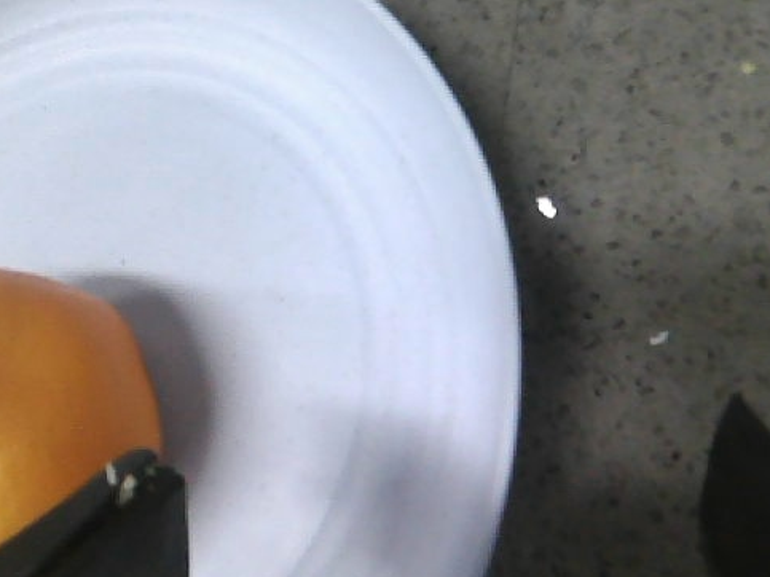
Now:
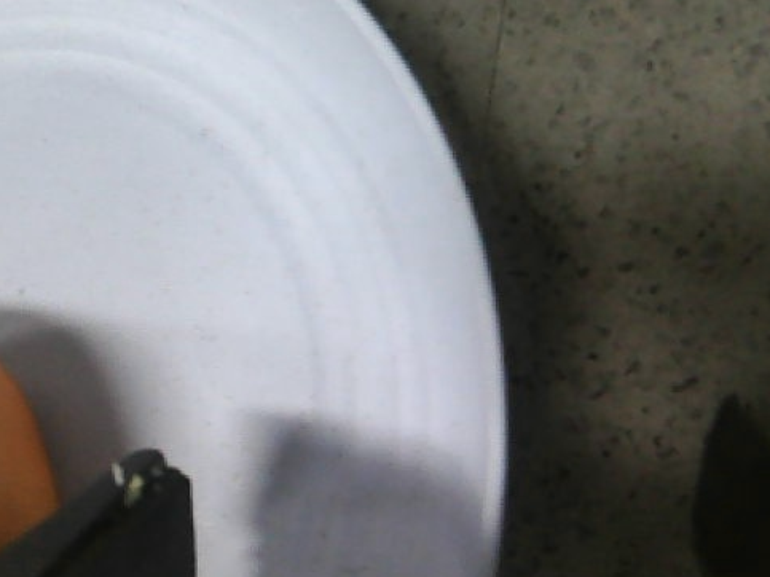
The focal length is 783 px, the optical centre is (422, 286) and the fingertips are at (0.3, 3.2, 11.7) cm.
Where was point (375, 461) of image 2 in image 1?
[409, 423]
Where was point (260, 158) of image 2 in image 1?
[320, 157]
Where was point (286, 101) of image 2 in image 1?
[343, 112]
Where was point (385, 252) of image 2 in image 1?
[423, 232]
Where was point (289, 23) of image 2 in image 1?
[350, 50]
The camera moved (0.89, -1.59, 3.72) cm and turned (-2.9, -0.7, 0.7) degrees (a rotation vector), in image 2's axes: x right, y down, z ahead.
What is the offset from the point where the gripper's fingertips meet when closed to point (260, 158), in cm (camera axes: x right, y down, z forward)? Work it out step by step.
Match in image 1: (320, 157)
Lens distortion: small
Corrected for the turn = (320, 157) rotated by (2.9, 0.7, -0.7) degrees = (327, 117)
Shift in x = 327 − 260 = 67 px
Pixels from centre = 327 − 422 = -95 px
Depth = (focal length × move right − pixels from centre × move ahead) ÷ shift = (783 × 0.89 − (-95) × 3.72) ÷ 67 = (696.87 − (-353.4)) ÷ 67 = 1050.27 ÷ 67 = 15.7 cm
Right of the camera = (x − centre x) × depth ÷ focal length = (260 − 422) × 15.7 ÷ 783 = -3.2 cm
Down from the camera = (y − centre y) × depth ÷ focal length = (158 − 286) × 15.7 ÷ 783 = -2.6 cm
From the fingertips = (right, down, depth) − fingertips = (-3.2, -2.6, 15.7) − (0.3, 3.2, 11.7) = (-3.5, -5.8, 4.0) cm
Is that point where the fingertips would close? no
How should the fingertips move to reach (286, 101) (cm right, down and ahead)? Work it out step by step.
Match in image 1: (343, 112)
Lens distortion: small
Corrected for the turn = (343, 112) rotated by (2.9, 0.7, -0.7) degrees = (349, 71)
Shift in x = 349 − 286 = 63 px
Pixels from centre = 349 − 422 = -73 px
Depth = (focal length × move right − pixels from centre × move ahead) ÷ shift = (783 × 0.89 − (-73) × 3.72) ÷ 63 = (696.87 − (-271.56)) ÷ 63 = 968.43 ÷ 63 = 15.4 cm
Right of the camera = (x − centre x) × depth ÷ focal length = (286 − 422) × 15.4 ÷ 783 = -2.7 cm
Down from the camera = (y − centre y) × depth ÷ focal length = (101 − 286) × 15.4 ÷ 783 = -3.6 cm
From the fingertips = (right, down, depth) − fingertips = (-2.7, -3.6, 15.4) − (0.3, 3.2, 11.7) = (-3.0, -6.8, 3.7) cm
Is that point where the fingertips would close? no
